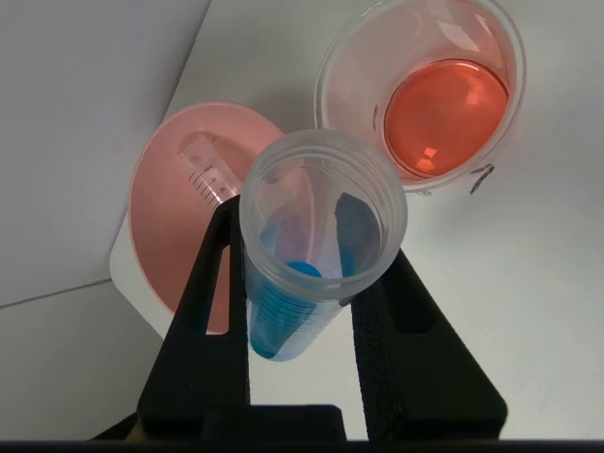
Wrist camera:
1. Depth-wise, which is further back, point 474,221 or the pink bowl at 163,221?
The pink bowl at 163,221
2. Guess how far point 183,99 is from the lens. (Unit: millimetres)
~351 millimetres
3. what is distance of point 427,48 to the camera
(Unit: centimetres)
~23.3 centimetres
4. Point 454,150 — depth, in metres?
~0.261 metres
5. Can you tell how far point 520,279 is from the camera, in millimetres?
~256 millimetres
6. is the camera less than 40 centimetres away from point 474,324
Yes
